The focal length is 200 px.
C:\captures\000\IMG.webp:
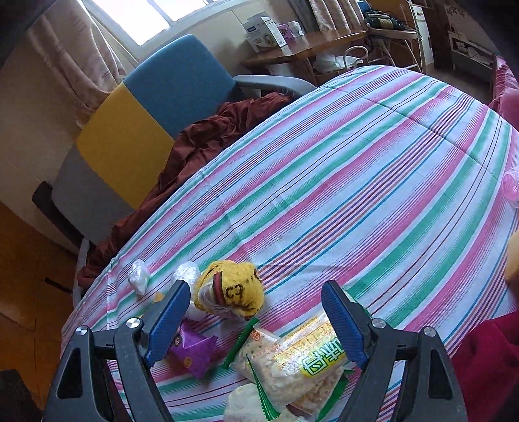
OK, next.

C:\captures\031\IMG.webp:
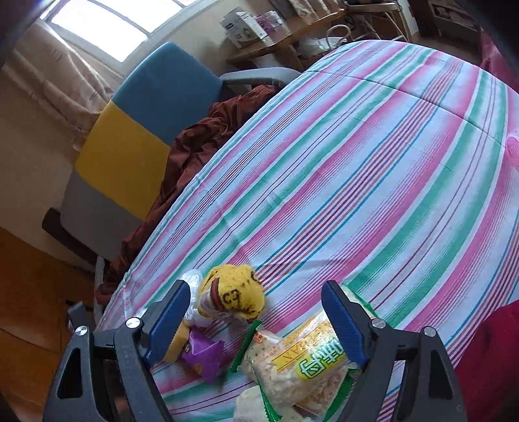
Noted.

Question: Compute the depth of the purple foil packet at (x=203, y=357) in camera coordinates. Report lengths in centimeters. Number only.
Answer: 17.2

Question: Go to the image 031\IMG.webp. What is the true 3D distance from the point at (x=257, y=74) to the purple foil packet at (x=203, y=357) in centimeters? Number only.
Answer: 69.9

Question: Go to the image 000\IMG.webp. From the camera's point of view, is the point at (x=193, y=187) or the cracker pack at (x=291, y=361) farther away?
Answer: point at (x=193, y=187)

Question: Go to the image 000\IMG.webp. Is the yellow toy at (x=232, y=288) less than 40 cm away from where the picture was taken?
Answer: yes

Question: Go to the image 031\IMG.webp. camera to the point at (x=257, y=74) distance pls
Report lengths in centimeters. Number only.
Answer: 49.5

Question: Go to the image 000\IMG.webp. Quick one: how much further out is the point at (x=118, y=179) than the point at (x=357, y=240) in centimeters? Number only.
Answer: 57.3

